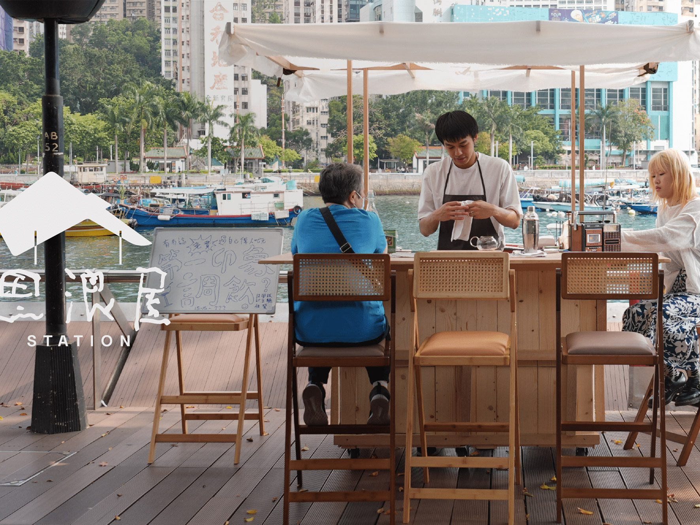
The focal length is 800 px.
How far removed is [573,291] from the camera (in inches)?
104

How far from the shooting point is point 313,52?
3.40m

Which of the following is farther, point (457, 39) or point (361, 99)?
point (361, 99)

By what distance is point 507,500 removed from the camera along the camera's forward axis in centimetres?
289

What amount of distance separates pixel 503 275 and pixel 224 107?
7650 centimetres

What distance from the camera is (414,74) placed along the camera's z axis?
5.03 metres

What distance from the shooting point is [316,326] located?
282 centimetres

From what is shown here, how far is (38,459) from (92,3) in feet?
7.08

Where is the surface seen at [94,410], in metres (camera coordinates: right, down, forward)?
(-1.41, 0.82, 4.41)

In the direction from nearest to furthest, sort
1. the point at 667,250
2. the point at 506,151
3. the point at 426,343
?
the point at 426,343
the point at 667,250
the point at 506,151

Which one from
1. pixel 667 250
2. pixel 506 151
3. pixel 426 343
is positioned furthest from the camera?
pixel 506 151

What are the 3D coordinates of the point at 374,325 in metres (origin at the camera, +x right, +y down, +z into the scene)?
(0.09, 0.23, 2.84)

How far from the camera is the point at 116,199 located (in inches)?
2143

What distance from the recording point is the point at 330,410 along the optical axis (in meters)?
3.88

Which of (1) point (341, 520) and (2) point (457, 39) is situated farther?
(2) point (457, 39)

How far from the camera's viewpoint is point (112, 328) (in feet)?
15.9

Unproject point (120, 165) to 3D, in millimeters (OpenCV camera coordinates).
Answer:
(-20049, -8456, 69523)

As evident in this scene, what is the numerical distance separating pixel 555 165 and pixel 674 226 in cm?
7135

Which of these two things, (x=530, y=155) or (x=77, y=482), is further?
(x=530, y=155)

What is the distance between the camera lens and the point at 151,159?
71.5 meters

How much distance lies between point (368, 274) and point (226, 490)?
1.08 m

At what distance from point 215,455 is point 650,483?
5.99 feet

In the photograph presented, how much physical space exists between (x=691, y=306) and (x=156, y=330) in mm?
3090
